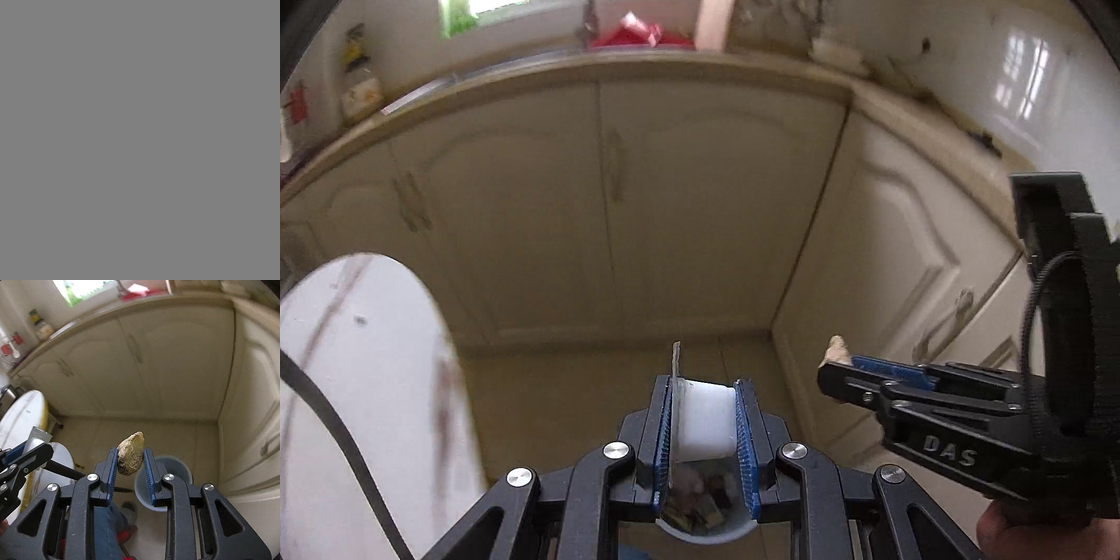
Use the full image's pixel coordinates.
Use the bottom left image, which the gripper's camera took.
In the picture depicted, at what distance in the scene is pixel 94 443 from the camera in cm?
102.5

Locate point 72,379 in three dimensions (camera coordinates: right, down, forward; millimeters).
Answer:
(-422, -259, 738)

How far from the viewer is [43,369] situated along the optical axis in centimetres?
67.7

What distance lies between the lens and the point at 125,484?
795 millimetres

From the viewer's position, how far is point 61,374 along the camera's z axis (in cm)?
71.2

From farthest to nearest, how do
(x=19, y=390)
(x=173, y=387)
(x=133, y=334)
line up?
(x=19, y=390) → (x=173, y=387) → (x=133, y=334)

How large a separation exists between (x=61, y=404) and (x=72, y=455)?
18.31 inches

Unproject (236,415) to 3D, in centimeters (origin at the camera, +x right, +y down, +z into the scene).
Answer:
(44.2, -1.8, 49.5)

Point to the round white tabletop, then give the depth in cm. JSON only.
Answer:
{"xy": [20, 418], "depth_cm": 27.0}

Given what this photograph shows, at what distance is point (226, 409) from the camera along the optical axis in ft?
2.040

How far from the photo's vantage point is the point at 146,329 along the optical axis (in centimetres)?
41.9

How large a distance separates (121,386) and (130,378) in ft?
0.292

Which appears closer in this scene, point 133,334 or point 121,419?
point 133,334

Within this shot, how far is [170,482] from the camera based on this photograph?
0.072 meters

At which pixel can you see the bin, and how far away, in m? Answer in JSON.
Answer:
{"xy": [182, 467], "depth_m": 0.555}

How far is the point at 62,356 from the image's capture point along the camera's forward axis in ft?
1.916

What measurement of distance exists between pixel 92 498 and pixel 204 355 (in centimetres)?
57.9

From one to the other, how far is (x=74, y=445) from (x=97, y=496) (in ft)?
3.792

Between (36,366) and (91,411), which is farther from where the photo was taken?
(91,411)
